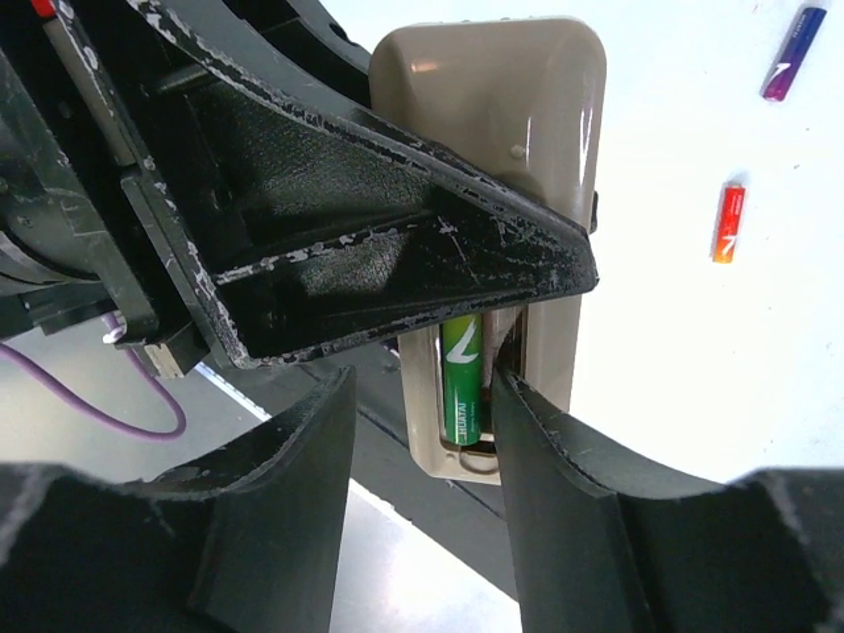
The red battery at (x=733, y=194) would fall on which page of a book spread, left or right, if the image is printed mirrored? Left.
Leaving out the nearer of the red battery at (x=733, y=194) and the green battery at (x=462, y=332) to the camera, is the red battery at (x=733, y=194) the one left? Yes.
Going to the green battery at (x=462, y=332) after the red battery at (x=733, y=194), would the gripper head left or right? Left.
